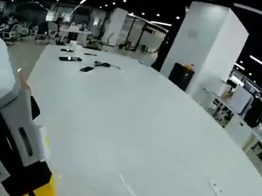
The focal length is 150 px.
Which sits closer to the camera, the long white table seen at (131, 133) or the point at (27, 90), in this frame? -> point at (27, 90)
Where along the depth axis is the point at (128, 21), counting from the camera? In m, please. -> 5.89
How far off is the point at (186, 87) from whoever took this picture? In m, please. -> 2.29
